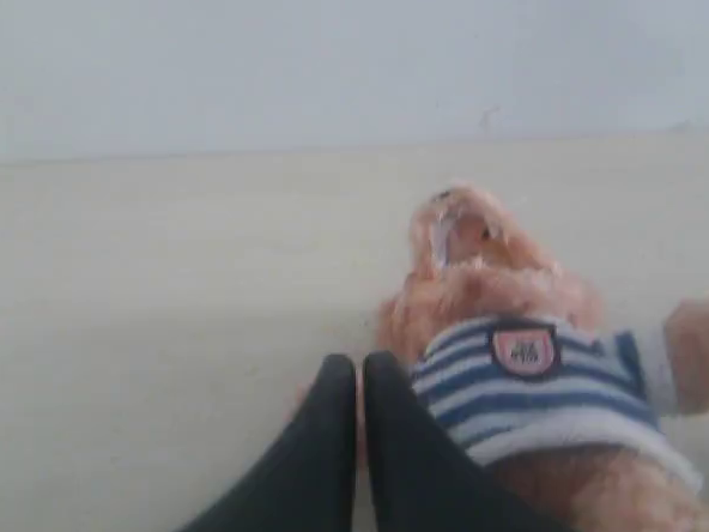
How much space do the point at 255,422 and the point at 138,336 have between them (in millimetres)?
123

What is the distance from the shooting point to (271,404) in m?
0.363

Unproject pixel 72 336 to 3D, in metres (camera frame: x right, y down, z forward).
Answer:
(-0.199, 0.049, 0.423)

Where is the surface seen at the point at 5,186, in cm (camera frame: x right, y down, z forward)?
(-36.3, -8.3, 61.9)

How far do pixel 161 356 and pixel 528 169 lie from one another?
0.388 meters

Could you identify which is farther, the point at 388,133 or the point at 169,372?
the point at 388,133

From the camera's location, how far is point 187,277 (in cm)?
47.4

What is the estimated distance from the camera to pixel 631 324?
40.6cm

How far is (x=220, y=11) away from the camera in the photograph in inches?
21.56

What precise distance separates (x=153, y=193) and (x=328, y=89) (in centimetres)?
20.5

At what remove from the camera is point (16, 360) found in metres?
0.404

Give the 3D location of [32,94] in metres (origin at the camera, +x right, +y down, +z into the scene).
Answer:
(-0.327, -0.175, 0.601)

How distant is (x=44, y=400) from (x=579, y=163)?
0.504m

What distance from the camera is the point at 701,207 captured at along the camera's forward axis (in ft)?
1.685

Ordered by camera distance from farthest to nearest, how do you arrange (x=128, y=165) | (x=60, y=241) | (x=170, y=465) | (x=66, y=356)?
(x=128, y=165) > (x=60, y=241) > (x=66, y=356) > (x=170, y=465)

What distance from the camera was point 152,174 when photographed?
62.4 cm

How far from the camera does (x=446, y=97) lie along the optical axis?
0.599 m

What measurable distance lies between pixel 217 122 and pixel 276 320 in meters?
0.284

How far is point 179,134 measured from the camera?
62.9cm

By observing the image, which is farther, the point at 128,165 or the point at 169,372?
the point at 128,165

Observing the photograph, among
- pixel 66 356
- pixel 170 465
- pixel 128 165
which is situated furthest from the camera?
pixel 128 165

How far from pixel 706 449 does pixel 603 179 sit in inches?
11.85

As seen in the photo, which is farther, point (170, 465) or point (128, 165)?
point (128, 165)
